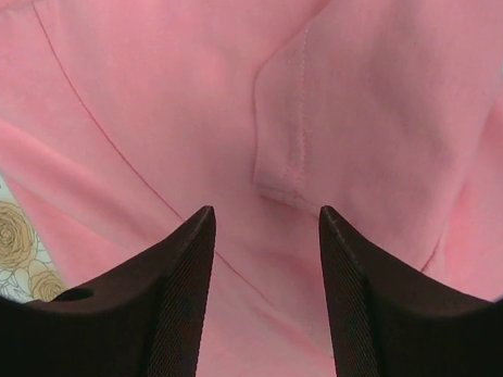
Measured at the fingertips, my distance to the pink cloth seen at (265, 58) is 6.7 cm.
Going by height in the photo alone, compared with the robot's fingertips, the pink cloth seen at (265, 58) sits higher.
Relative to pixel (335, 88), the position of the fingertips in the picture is lower.
